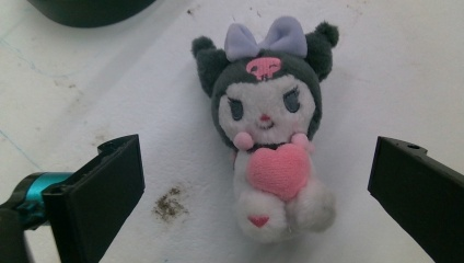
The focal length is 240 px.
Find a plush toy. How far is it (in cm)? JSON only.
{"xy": [262, 78], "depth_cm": 12.1}
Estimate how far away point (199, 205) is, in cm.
15.8
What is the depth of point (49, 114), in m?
0.185
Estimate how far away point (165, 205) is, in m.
0.159
